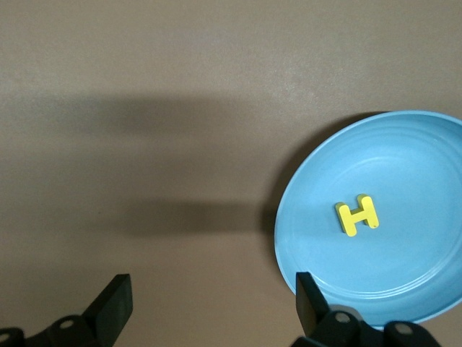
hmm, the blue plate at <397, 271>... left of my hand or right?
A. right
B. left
A. right
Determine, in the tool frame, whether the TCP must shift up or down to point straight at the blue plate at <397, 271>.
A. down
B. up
A. down
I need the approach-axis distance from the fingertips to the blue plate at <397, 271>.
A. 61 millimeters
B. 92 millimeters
B. 92 millimeters
